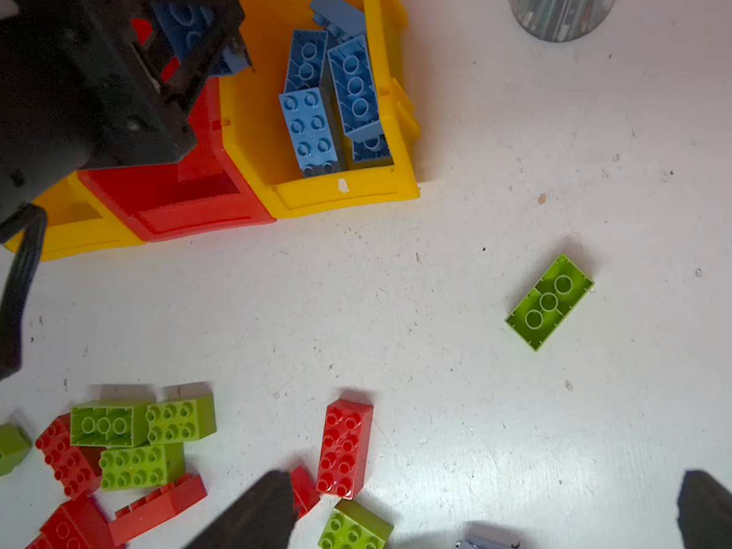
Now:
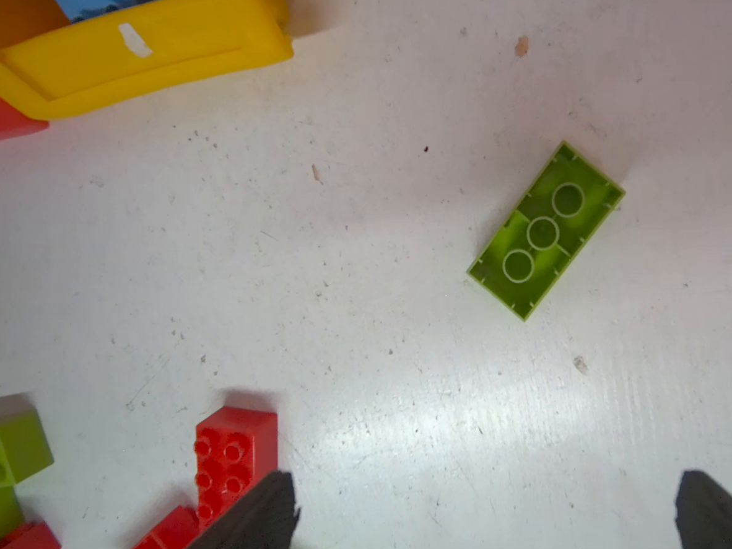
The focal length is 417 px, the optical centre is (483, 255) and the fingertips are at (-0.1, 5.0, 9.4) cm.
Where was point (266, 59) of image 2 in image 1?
[406, 197]
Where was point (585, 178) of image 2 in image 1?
[573, 273]
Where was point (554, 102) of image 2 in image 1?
[558, 229]
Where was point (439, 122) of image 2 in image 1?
[492, 235]
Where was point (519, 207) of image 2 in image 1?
[535, 286]
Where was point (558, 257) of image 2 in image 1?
[556, 316]
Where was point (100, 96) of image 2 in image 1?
[313, 209]
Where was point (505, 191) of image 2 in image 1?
[528, 276]
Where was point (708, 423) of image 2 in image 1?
[647, 429]
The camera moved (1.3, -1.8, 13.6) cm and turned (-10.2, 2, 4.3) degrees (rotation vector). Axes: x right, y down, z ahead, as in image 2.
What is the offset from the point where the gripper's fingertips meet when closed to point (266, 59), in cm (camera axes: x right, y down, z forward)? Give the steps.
In image 1: (406, 197)
Lens distortion: small
With the camera's turn undone = (406, 197) rotated by (10.2, -2, -4.3) degrees = (380, 125)
Disparity in x = 380 - 266 = 114 px
Pixels from centre = 380 - 483 = -103 px
Depth = (focal length · move right - pixels from centre · move ahead) / disparity = (417 · 1.3 - (-103) · 13.6) / 114 = (542.1 - (-1400.8)) / 114 = 1942.9 / 114 = 17.0 cm
Right of the camera ≈ -8.8 cm
Down from the camera ≈ -7.5 cm
Offset = (right, down, depth) - fingertips = (-8.8, -7.5, 17.0) - (-0.1, 5.0, 9.4) = (-8.7, -12.5, 7.6) cm
Would the fingertips close on that exact spot? no
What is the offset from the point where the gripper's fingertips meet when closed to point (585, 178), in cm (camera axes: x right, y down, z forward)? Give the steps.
In image 1: (573, 273)
Lens distortion: small
With the camera's turn undone = (573, 273) rotated by (10.2, -2, -4.3) degrees = (557, 192)
Disparity in x = 557 - 585 = -28 px
Pixels from centre = 557 - 483 = 74 px
Depth = (focal length · move right - pixels from centre · move ahead) / disparity = (417 · 1.3 - 74 · 13.6) / (-28) = (542.1 - 1006.4) / (-28) = -464.3 / (-28) = 16.6 cm
Right of the camera ≈ 4.1 cm
Down from the camera ≈ -2.9 cm
Offset = (right, down, depth) - fingertips = (4.1, -2.9, 16.6) - (-0.1, 5.0, 9.4) = (4.2, -7.9, 7.2) cm
Would the fingertips close on that exact spot? no
